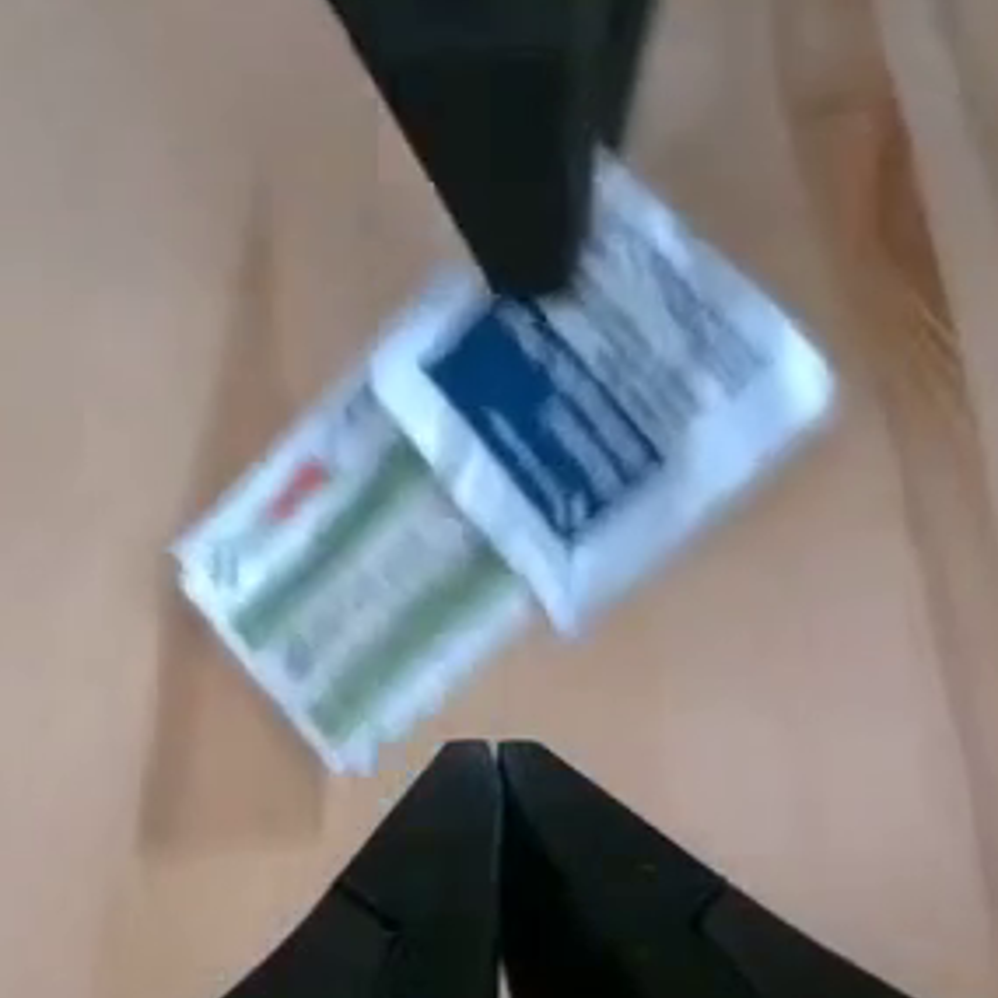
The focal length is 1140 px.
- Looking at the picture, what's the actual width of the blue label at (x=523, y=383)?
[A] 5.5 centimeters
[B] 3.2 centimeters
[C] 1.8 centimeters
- [C] 1.8 centimeters
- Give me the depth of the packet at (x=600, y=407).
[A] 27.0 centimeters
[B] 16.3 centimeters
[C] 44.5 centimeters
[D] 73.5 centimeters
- [B] 16.3 centimeters
